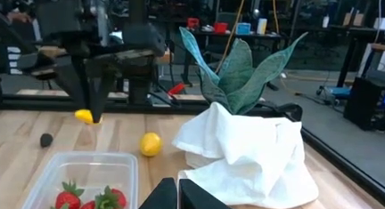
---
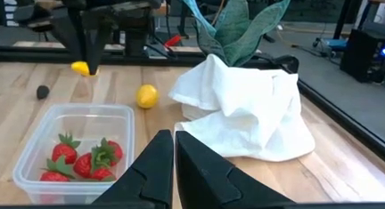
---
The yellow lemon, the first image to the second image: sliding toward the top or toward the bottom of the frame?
Toward the top.

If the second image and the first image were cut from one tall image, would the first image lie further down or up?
Up.

